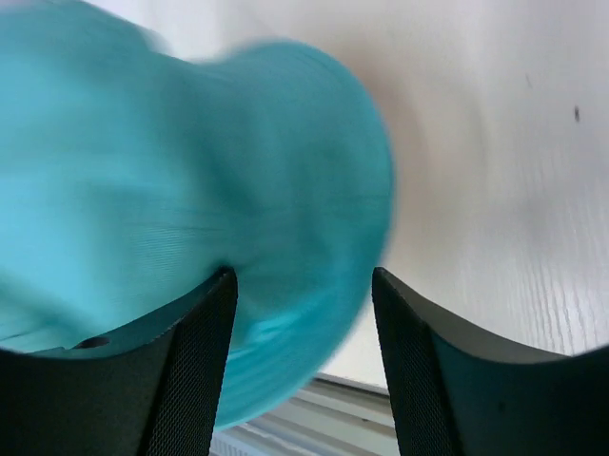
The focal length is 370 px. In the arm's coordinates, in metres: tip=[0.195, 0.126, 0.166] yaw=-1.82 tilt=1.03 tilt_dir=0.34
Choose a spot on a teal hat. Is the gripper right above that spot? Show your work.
Teal hat: at (155, 170)
Where the gripper would land: (453, 238)
Offset right in the picture ≈ -0.026 m
Offset up in the picture ≈ 0.040 m
Picture right, in the arm's axes = (cos(yaw), sin(yaw)) = (cos(-1.82), sin(-1.82)) = (-0.247, -0.969)
Picture up, in the arm's axes = (-sin(yaw), cos(yaw)) = (0.969, -0.247)
Move = offset right × picture right + offset up × picture up = -0.026 × (-0.247, -0.969) + 0.040 × (0.969, -0.247) = (0.045, 0.015) m
Target = tip + move = (0.195, 0.126) + (0.045, 0.015) = (0.240, 0.141) m
Distance to move = √(0.045² + 0.015²) = 0.047 m
Lined up (within 0.02 m)? 0.047 ≥ 0.02, so no
